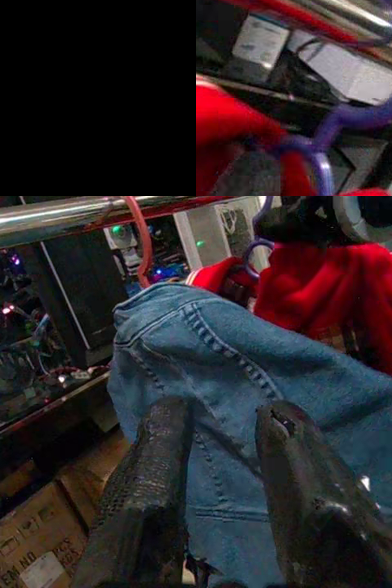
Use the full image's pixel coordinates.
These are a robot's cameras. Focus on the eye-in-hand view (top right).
Input: Guess how far pixel (x=264, y=77) is from the lens. [inches]
Output: Somewhere near 31.7 inches.
Input: Guess how far pixel (x=252, y=187) is from the lens. [inches]
Output: Somewhere near 3.2 inches.
Input: Guess how far pixel (x=339, y=69) is from the lens. [inches]
Output: Somewhere near 34.9 inches.
Input: Guess how far pixel (x=317, y=12) is from the lens. [inches]
Output: Somewhere near 5.0 inches.
Input: Guess how far pixel (x=280, y=91) is from the lens. [inches]
Output: Somewhere near 30.8 inches.
Input: Guess how far pixel (x=232, y=195) is from the lens. [inches]
Output: Somewhere near 3.0 inches.
Input: How far from the camera would you say pixel (x=276, y=74) is, in inches?
Output: Estimated at 33.0 inches.
